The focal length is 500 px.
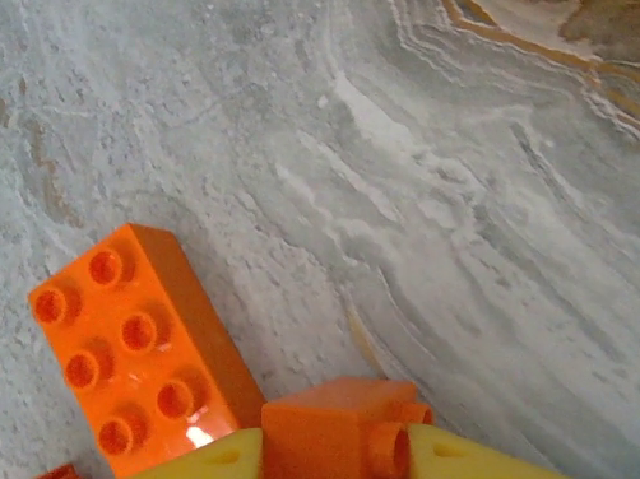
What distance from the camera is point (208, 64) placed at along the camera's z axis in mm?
132

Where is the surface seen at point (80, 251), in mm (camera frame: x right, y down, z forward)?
(-65, 3, 135)

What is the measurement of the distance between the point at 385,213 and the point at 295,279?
27 mm

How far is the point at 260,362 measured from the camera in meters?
0.120

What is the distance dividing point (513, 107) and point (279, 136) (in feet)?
0.181

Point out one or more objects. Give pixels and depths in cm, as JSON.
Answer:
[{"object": "small orange brick", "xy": [329, 469], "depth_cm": 8.0}, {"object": "orange two-by-four brick", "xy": [131, 348], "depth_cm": 10.4}]

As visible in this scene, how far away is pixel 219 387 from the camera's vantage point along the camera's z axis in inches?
4.02

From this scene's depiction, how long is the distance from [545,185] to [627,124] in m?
0.021

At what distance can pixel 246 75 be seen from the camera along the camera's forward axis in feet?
0.423

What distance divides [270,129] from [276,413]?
71 mm

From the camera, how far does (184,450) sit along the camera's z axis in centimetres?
10.2

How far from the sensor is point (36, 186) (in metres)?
0.141

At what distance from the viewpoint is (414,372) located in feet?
0.366

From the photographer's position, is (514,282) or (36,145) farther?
(36,145)

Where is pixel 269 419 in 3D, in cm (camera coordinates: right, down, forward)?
(-0.9, 3.2, 8.6)

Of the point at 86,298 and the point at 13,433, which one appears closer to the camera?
the point at 86,298

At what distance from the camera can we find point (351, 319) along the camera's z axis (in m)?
0.116
